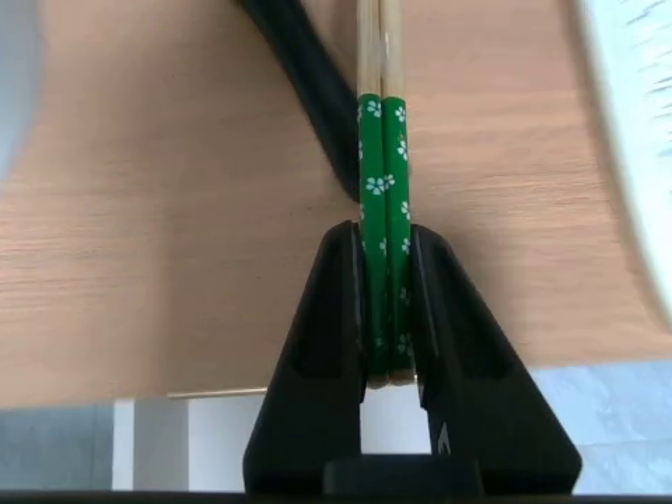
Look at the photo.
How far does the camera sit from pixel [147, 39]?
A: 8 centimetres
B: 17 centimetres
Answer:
B
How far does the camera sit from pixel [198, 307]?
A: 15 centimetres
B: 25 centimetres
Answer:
A
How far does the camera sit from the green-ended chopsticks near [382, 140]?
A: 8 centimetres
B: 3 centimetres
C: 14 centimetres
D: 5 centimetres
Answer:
C
